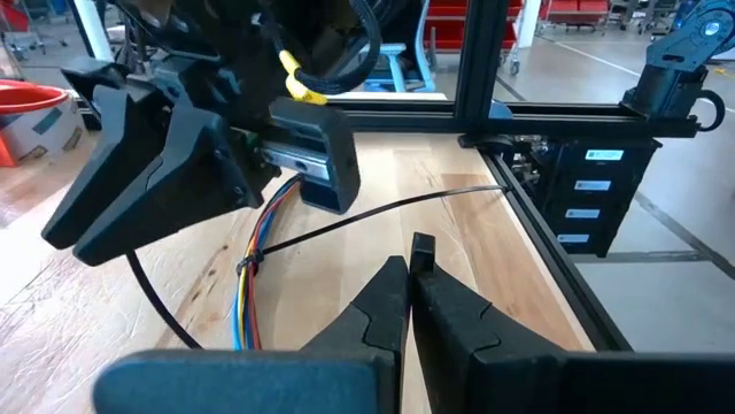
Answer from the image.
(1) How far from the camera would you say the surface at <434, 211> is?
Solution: 314 mm.
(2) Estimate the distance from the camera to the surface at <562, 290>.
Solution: 235 mm.
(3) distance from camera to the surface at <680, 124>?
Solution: 457 mm.
